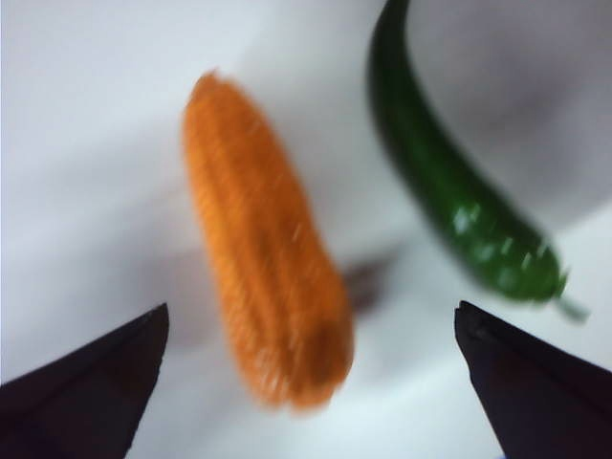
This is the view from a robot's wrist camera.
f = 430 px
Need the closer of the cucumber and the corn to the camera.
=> the corn
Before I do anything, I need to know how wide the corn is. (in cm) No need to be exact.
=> 4 centimetres
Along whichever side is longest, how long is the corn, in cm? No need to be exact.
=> 13 centimetres
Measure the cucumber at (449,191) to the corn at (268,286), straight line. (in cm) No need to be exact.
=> 9 centimetres
